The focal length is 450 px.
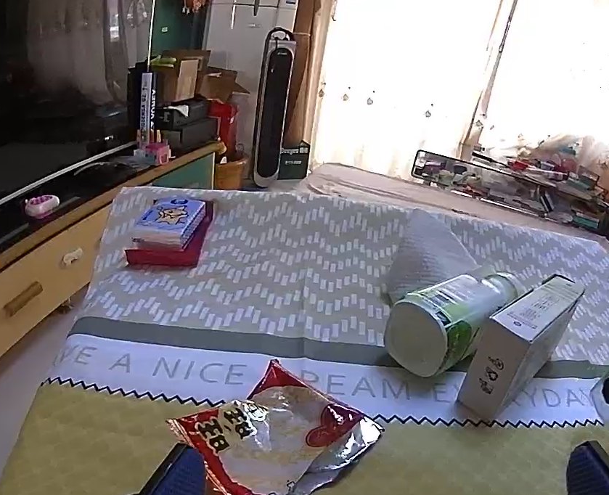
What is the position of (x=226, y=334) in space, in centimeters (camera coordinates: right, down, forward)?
(-5.9, 6.2, 32.2)

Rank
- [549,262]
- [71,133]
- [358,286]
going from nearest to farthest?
[358,286] < [549,262] < [71,133]

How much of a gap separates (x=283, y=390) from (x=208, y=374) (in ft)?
0.19

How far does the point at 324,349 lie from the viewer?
0.32m

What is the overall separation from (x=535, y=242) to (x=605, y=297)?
111mm

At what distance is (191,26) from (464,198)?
188.1 centimetres

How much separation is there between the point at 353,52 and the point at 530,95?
1156mm

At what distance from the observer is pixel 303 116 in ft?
9.18

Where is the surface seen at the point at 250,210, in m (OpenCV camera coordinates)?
(-0.060, -0.042, 0.490)

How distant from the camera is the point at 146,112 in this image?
1.86m

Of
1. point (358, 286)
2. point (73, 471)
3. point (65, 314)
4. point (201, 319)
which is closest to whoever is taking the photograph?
point (73, 471)

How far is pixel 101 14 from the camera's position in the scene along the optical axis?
1.51m

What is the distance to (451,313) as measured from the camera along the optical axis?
27.4 cm

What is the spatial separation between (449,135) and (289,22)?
1.24 m

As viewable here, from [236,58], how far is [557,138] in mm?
2032

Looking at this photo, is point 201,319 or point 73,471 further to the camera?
point 201,319

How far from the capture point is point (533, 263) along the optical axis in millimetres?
477

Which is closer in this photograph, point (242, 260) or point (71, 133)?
point (242, 260)

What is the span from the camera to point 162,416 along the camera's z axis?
0.810 ft

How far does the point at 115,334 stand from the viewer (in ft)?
1.01

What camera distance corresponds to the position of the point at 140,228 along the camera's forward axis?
15.83 inches

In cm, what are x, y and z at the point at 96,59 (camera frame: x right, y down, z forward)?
(-87.7, -80.4, 160.1)
